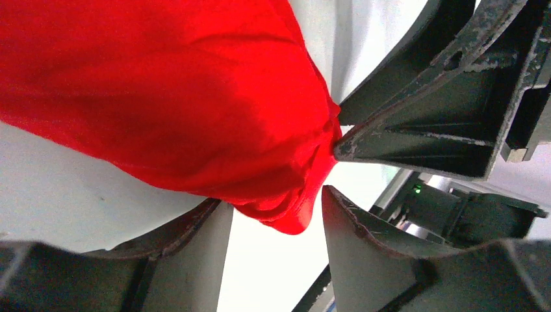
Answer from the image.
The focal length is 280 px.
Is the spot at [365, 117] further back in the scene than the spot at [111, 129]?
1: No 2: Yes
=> 2: Yes
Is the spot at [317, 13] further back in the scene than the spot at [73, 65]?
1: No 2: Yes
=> 2: Yes
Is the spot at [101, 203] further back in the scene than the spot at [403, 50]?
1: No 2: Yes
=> 1: No
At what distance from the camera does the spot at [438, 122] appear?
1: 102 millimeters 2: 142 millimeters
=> 2: 142 millimeters
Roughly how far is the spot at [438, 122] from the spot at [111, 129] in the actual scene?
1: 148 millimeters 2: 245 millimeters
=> 1: 148 millimeters
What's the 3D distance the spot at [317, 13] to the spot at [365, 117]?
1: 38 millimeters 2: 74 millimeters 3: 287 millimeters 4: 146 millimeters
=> 2: 74 millimeters
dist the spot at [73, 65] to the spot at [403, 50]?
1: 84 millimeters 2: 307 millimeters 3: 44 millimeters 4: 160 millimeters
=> 4: 160 millimeters
